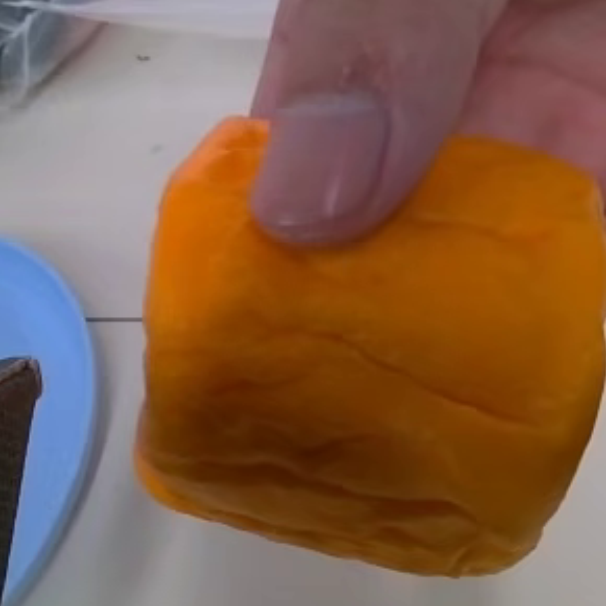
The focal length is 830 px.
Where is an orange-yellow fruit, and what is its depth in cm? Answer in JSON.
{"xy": [377, 356], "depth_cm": 9.2}
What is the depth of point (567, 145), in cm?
11.5
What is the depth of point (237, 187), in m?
0.095
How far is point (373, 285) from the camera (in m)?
0.091
